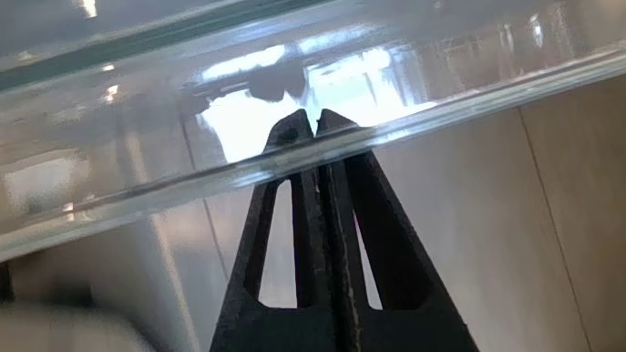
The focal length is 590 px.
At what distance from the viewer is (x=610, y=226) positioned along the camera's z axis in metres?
1.199

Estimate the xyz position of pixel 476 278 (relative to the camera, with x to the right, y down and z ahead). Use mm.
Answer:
(305, 193, 1156)

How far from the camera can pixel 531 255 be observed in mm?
1174

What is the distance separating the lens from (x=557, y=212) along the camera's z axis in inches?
46.58

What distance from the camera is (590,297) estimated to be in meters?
1.190

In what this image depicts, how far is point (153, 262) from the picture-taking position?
96.2 centimetres

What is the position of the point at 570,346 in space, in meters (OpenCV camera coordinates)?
(0.489, 0.324, 1.184)

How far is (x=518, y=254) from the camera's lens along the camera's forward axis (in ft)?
3.840

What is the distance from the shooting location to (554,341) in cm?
117.9

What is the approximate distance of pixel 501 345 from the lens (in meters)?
1.161

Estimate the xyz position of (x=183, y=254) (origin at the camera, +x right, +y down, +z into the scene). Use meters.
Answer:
(-0.224, 0.134, 0.999)

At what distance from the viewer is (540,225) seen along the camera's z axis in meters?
1.178
